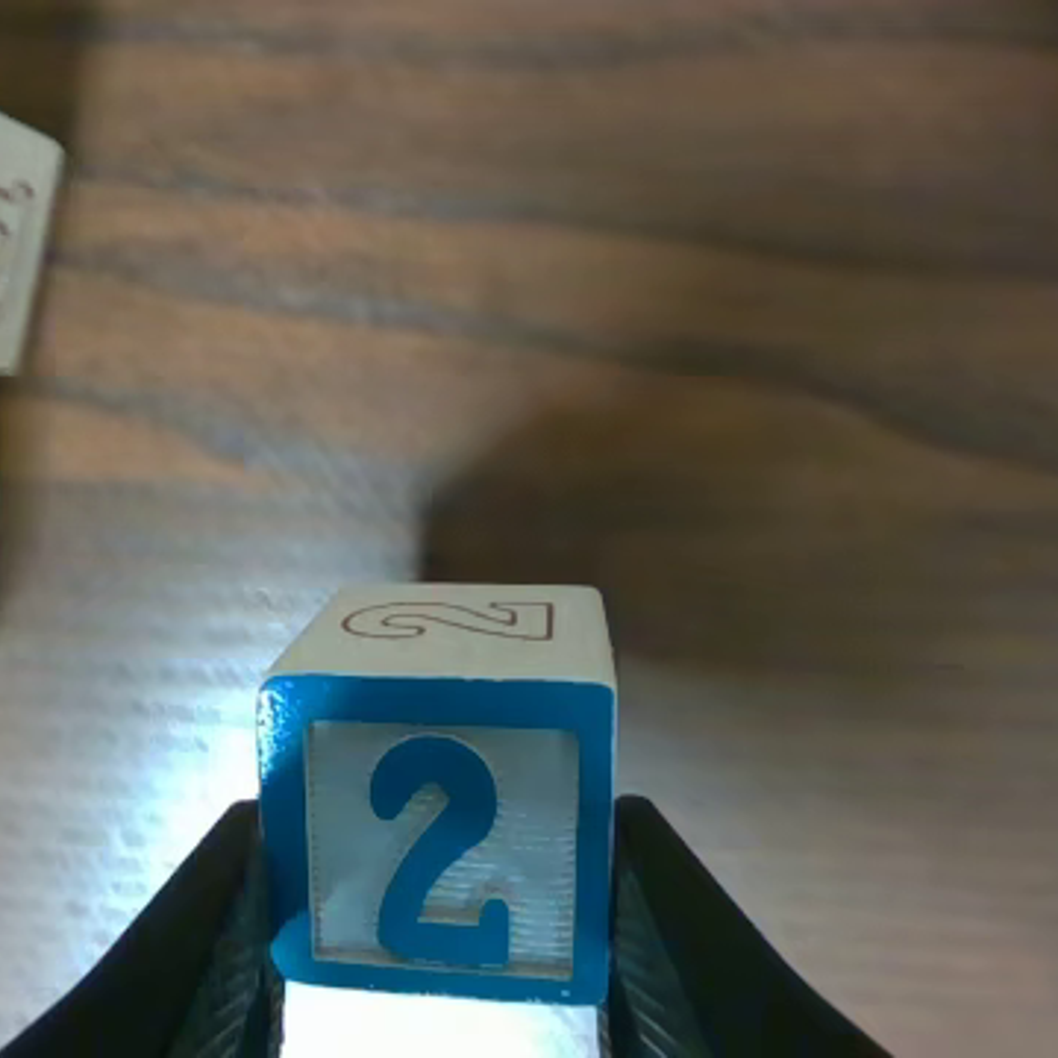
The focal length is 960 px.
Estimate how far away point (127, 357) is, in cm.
12.5
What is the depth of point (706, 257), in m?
0.110
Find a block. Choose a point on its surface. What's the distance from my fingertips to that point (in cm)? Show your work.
Where the fingertips would meet: at (421, 875), depth ≈ 9.5 cm
Block: at (436, 703), depth ≈ 7.6 cm
Forward = object depth − fingertip depth = 7.6 − 9.5 = -1.9 cm
Right of the fingertips ≈ 0.1 cm
Down from the fingertips ≈ -2.1 cm
Total distance = √(forward² + right² + down²) = √((-1.9)² + 0.1² + (-2.1)²) = 2.8 cm
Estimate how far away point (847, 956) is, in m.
0.117
